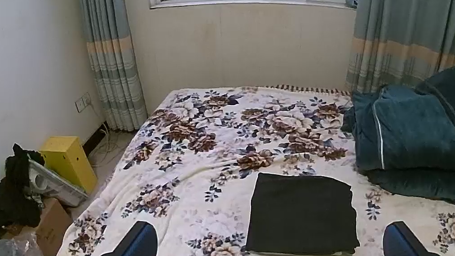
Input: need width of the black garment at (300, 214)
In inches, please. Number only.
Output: 12.2
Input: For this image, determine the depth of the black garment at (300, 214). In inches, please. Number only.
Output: 30.3
